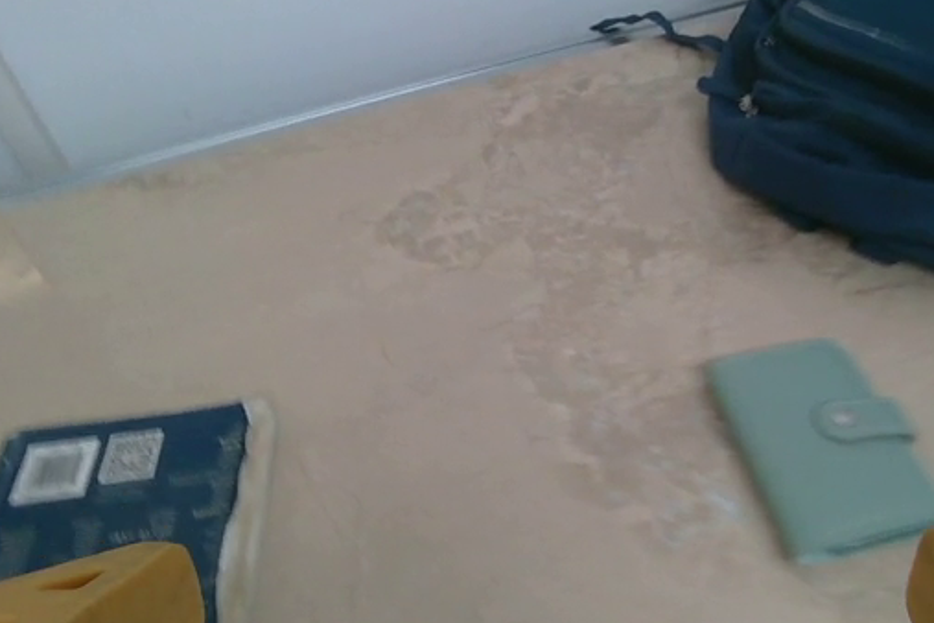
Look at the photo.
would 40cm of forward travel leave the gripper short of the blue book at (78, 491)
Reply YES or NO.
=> NO
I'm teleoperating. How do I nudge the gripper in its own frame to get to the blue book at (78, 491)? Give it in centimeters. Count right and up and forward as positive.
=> -22, -15, 19
